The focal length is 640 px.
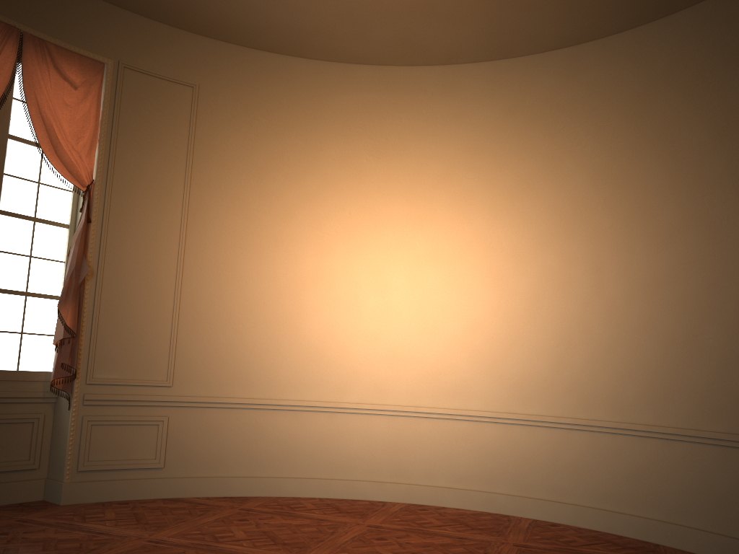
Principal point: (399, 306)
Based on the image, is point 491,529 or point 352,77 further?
point 352,77

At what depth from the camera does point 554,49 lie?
5.96 metres

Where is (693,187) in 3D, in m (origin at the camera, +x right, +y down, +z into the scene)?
(2.30, -0.93, 4.99)

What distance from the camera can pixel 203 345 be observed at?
5848 mm

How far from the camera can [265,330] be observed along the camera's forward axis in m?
6.05

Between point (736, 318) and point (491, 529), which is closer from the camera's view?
point (736, 318)

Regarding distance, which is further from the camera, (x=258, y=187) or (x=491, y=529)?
(x=258, y=187)

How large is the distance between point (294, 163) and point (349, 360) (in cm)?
200

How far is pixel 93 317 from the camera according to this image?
5.35 meters

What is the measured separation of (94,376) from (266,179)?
235 centimetres

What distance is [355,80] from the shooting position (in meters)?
6.42

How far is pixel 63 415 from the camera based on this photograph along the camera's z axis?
208 inches

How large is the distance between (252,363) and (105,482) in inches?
61.9

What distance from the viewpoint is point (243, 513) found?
5155mm

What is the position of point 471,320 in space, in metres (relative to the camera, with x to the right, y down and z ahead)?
(0.68, 0.13, 6.00)

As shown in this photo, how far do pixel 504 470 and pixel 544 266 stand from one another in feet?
6.13

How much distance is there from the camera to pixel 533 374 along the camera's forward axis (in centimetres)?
571

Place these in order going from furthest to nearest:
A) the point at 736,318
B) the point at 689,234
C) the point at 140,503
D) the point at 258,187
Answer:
1. the point at 258,187
2. the point at 140,503
3. the point at 689,234
4. the point at 736,318

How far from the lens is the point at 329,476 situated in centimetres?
602

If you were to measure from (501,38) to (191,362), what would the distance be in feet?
13.4

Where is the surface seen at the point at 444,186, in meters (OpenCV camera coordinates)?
(0.45, -1.17, 6.22)

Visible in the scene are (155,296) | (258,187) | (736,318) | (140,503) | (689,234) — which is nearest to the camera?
(736,318)

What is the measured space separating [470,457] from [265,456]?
190cm
